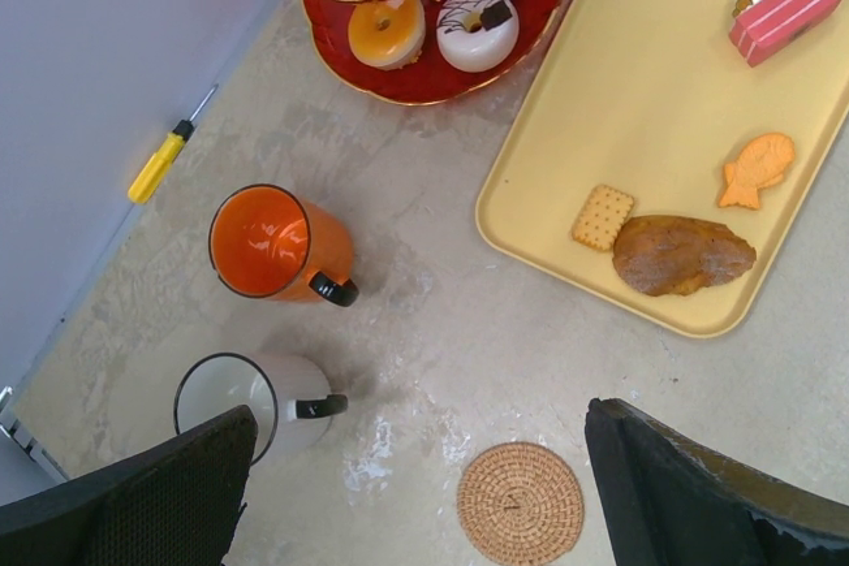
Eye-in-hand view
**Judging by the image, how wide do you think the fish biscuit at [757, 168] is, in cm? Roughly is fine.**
3 cm

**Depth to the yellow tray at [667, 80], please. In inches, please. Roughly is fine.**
17 in

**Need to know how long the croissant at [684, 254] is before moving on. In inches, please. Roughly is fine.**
4 in

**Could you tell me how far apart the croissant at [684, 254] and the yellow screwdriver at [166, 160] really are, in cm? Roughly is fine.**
49 cm

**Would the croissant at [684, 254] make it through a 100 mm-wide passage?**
Yes

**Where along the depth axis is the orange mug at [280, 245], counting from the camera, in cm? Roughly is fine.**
48 cm

